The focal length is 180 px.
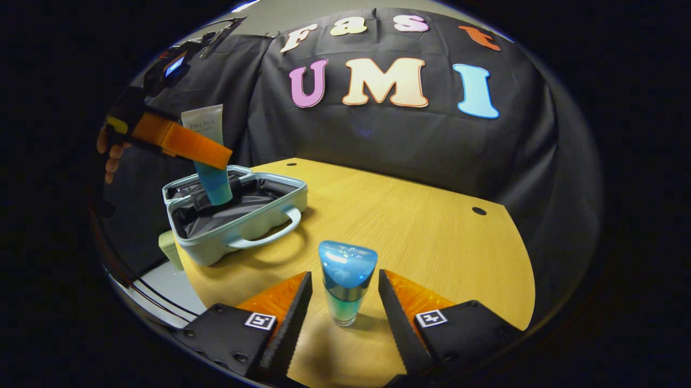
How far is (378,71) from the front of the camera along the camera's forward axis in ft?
1.854

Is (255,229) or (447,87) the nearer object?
(255,229)

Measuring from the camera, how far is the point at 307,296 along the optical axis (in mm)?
116

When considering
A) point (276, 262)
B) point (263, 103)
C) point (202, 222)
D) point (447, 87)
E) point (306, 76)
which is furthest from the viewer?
point (263, 103)

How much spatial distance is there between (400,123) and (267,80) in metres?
0.975

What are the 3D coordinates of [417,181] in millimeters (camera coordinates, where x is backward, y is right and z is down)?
(-712, 310, -83)

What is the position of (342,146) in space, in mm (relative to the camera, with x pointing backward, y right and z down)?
(-813, -19, -291)

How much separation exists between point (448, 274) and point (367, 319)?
17.8 cm

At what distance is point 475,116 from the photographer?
1.525ft

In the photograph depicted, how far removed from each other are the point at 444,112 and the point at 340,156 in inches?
21.36

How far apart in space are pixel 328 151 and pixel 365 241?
66.0 centimetres

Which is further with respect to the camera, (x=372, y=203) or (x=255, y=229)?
(x=372, y=203)

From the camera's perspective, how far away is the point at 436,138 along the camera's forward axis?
596 millimetres

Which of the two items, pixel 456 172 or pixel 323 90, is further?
pixel 323 90

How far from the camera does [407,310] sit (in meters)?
0.078

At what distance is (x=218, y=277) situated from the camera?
0.212m

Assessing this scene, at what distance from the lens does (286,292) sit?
102mm

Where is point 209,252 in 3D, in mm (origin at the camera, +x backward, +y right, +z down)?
(-218, -240, 108)

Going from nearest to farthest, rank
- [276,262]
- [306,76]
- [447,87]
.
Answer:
[276,262] < [447,87] < [306,76]

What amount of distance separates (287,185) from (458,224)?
1.573ft

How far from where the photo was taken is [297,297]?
0.313 ft

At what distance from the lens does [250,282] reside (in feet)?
0.722

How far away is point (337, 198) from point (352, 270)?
0.419m
